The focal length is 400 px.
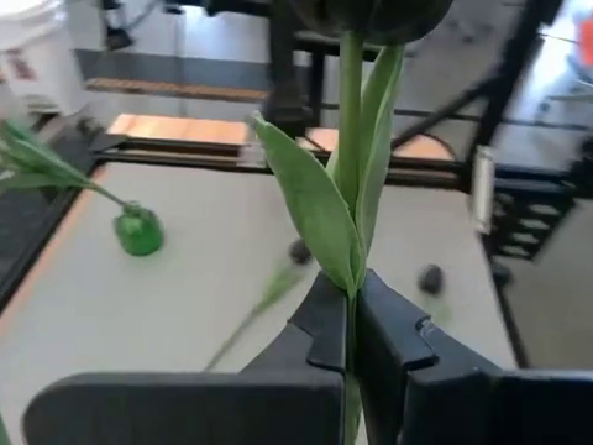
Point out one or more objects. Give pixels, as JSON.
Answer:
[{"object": "leaves", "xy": [318, 204]}, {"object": "black tulip", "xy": [366, 16]}]

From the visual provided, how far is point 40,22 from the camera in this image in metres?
2.12

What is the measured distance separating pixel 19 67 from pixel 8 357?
2.34 m

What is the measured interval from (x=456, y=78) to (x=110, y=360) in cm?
310.8

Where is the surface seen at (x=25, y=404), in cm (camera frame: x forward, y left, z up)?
(48.8, 32.9, -22.1)

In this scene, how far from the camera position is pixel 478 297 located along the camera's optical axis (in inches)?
24.52

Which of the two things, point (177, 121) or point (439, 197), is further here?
point (177, 121)

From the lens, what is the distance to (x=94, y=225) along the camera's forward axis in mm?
700

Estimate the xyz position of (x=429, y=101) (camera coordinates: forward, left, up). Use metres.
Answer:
(2.709, -0.908, 0.823)

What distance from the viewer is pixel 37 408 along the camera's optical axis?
35mm

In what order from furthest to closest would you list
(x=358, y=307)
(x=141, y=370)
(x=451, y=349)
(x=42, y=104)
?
(x=42, y=104), (x=141, y=370), (x=358, y=307), (x=451, y=349)

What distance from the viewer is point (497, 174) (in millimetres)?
802

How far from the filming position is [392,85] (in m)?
0.10

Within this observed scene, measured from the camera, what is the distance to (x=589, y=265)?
1.77 metres

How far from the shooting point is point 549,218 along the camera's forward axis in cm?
81.8

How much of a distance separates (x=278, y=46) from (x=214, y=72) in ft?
8.06

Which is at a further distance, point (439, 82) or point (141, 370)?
point (439, 82)

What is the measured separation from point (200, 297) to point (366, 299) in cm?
55.4
